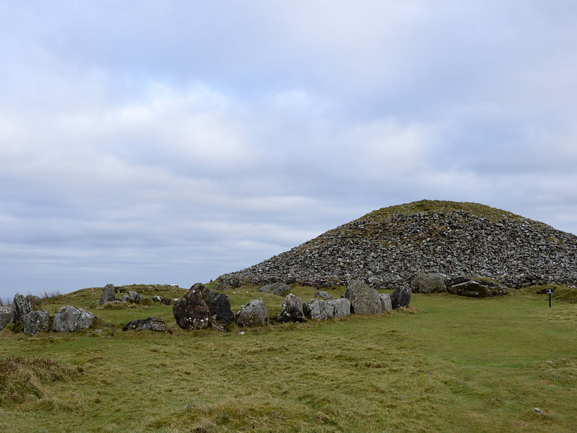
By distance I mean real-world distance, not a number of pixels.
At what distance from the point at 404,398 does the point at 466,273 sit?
3257cm

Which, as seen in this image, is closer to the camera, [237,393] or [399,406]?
[399,406]

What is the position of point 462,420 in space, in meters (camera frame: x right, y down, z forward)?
(3.25, 3.80, 8.07)

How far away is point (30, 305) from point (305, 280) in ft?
81.6

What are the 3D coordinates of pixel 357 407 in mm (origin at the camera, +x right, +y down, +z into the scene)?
(1381, 3772, 8656)

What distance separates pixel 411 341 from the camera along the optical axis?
16.2 meters

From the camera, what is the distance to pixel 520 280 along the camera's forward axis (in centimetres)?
3533

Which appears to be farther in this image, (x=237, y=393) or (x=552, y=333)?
(x=552, y=333)

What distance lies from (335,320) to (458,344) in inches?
264

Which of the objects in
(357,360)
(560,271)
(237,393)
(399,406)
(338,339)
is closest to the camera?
(399,406)

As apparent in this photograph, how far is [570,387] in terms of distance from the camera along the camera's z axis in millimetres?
9667

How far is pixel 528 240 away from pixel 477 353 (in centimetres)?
3764

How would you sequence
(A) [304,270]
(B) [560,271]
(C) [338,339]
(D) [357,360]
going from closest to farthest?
(D) [357,360]
(C) [338,339]
(B) [560,271]
(A) [304,270]

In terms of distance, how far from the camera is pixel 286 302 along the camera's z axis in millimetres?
20739

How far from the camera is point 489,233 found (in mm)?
47118

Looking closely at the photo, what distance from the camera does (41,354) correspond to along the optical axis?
50.9 ft

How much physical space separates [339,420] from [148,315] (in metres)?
16.4

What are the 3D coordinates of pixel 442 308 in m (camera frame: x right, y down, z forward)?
(9.38, 5.59, 26.35)

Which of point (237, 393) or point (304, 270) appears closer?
point (237, 393)

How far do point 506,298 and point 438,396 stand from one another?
25302 mm

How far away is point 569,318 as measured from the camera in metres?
20.4

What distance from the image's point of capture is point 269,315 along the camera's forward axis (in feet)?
69.5

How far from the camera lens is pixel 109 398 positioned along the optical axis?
10422mm
